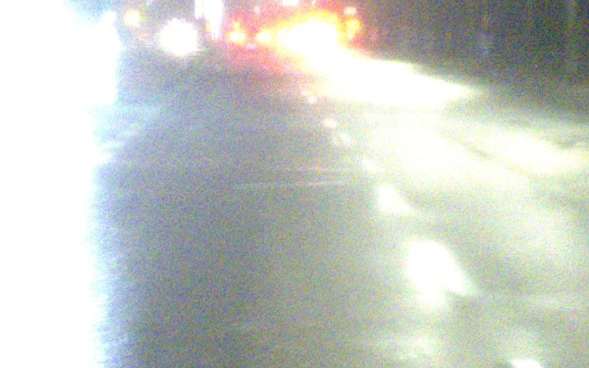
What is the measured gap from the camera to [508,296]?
14.4 meters

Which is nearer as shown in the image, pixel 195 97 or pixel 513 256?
pixel 513 256

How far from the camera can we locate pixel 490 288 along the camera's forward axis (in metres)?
14.8

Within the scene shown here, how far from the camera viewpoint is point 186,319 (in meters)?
13.5

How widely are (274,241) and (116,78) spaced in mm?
24566

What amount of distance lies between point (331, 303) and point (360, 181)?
381 inches

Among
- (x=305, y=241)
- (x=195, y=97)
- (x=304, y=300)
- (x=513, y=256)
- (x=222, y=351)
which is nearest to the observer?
(x=222, y=351)

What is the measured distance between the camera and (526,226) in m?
18.9

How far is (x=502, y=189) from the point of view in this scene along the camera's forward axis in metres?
22.9

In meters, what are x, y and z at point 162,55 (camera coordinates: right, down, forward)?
(-2.26, -2.19, 42.20)

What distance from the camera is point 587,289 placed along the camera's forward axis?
1480 cm

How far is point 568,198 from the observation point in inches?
870

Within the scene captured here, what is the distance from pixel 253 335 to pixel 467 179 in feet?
36.9

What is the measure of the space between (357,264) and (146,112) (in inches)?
1024

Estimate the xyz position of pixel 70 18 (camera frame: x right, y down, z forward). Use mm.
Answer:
(-3854, -2814, 42131)

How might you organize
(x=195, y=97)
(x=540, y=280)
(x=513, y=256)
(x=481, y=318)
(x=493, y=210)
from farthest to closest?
(x=195, y=97) → (x=493, y=210) → (x=513, y=256) → (x=540, y=280) → (x=481, y=318)

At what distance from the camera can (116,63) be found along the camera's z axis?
1661 inches

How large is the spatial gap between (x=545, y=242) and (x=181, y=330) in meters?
5.71

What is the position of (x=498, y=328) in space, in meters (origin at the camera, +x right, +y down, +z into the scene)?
(1.07, 0.75, 12.91)

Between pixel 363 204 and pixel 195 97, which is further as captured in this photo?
pixel 195 97

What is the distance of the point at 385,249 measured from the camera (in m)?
17.3

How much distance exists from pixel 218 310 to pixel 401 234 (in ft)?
16.5

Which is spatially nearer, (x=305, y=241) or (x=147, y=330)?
(x=147, y=330)
